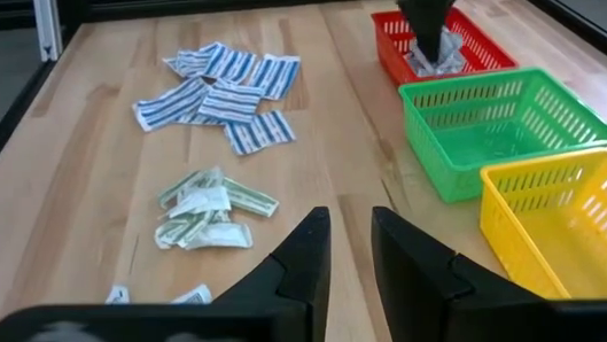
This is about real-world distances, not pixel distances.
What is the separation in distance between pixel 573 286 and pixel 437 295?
266 millimetres

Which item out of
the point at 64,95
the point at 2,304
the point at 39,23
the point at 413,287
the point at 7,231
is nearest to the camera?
the point at 413,287

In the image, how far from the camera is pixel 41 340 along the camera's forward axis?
3.7cm

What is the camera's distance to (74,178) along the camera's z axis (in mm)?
355

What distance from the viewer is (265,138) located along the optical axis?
1.249 feet

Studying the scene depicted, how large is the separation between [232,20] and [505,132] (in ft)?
1.39

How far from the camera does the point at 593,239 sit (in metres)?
0.28

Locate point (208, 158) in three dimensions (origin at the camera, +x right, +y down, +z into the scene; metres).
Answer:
(-0.092, -0.012, 0.366)

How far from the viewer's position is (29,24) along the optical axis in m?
0.57

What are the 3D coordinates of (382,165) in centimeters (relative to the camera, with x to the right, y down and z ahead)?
(7.5, -0.5, 34.9)

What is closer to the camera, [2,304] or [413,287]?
[413,287]

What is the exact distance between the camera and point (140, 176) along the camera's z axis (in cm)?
35.4

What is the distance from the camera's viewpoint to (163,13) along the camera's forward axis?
0.59 metres

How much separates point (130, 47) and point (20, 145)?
0.672ft

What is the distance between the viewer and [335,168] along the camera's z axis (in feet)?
1.15

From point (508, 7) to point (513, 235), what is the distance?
504mm

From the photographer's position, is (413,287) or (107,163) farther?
(107,163)

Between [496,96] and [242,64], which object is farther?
[242,64]

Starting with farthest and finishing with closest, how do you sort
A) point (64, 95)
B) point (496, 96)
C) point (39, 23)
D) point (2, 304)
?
point (39, 23) > point (64, 95) > point (496, 96) > point (2, 304)

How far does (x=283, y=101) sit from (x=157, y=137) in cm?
13.9

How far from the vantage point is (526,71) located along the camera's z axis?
0.35 metres

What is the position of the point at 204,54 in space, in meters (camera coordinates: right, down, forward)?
(-0.128, -0.152, 0.490)

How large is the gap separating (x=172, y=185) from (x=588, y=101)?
1.494 ft
